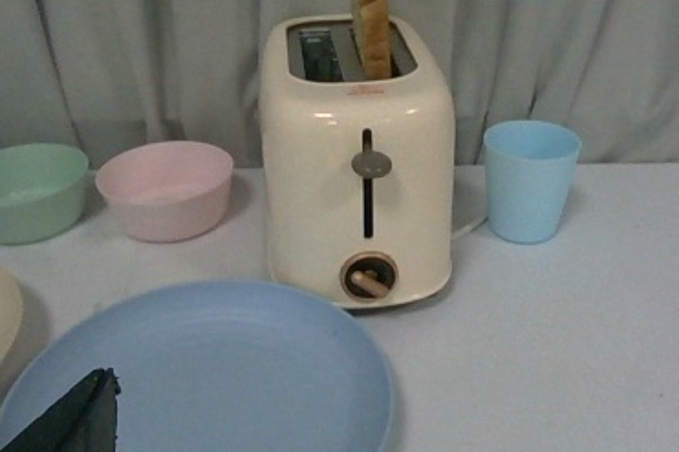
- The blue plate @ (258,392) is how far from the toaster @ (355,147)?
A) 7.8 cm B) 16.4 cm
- B
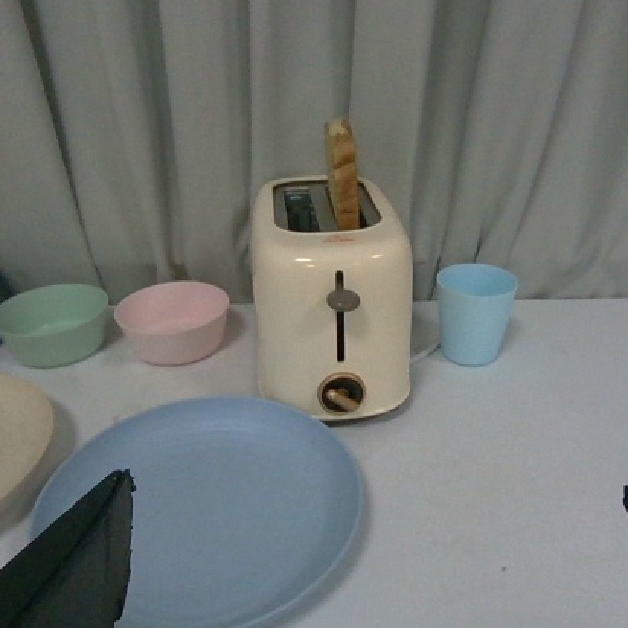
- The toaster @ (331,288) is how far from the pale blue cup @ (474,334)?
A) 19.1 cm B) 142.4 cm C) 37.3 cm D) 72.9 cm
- A
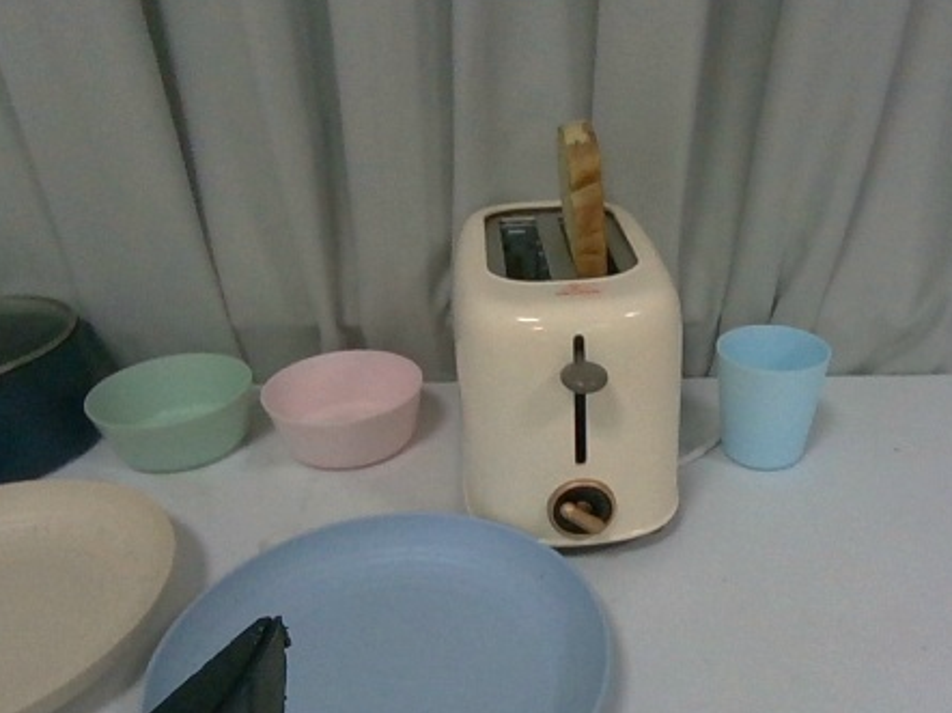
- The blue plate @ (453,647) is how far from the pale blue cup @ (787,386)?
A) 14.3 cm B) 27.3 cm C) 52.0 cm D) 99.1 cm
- B
